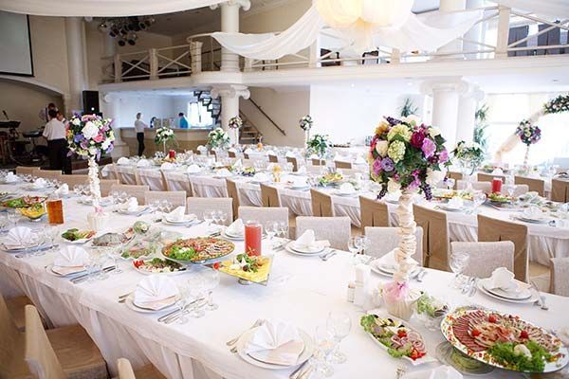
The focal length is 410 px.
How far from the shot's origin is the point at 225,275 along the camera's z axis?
2.41 m

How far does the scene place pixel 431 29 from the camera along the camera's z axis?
189 inches

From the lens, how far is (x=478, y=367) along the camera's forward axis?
4.99 ft

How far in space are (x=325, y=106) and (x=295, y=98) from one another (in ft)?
3.67

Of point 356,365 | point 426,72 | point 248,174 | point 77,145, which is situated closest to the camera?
point 356,365

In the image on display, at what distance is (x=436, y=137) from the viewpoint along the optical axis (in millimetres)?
1849

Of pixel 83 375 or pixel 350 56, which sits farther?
pixel 350 56

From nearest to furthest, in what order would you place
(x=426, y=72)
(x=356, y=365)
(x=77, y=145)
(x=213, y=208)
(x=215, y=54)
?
(x=356, y=365)
(x=77, y=145)
(x=213, y=208)
(x=426, y=72)
(x=215, y=54)

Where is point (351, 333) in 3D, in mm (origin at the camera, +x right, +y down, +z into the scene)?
(293, 634, 1792)

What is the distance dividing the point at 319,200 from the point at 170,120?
15566 millimetres

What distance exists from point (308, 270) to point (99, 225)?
179 cm

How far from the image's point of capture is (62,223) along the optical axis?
137 inches

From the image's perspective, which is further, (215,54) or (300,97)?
(215,54)

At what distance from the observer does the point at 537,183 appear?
239 inches

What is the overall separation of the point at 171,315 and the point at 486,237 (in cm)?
285

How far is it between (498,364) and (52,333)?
2411 mm

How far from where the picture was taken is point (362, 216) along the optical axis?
453 cm

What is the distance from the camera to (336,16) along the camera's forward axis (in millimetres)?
3162

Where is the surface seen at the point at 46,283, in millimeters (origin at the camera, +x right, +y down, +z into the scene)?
(-1409, 560, 2424)

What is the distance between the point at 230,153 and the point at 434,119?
16.2 feet

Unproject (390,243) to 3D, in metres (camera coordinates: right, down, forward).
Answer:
(0.79, 0.41, 3.06)

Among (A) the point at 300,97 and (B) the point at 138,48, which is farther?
(B) the point at 138,48

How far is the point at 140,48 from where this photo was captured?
1970cm
